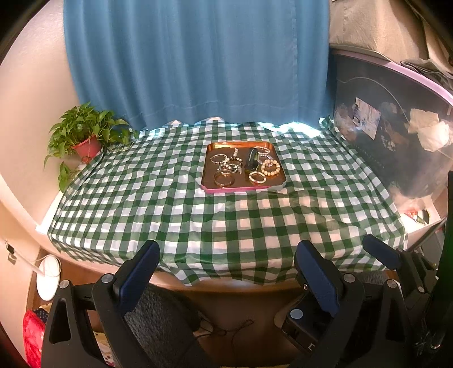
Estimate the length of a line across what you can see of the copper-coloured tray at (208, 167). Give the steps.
True span ≈ 26.2 cm
Edge pixels: (203, 168), (281, 164)
Apparent span = √((281 − 203)² + (168 − 164)²) = 78 px
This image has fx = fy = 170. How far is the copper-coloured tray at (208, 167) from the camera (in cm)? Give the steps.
Depth = focal length × true span / apparent span = 170 × 26.2 / 78 = 57.1 cm
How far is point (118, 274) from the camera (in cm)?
8.2
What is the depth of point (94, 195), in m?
0.526
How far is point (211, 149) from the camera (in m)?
0.658
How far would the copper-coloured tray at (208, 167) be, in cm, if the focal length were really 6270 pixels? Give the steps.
Depth = focal length × true span / apparent span = 6270 × 26.2 / 78 = 2106.1 cm
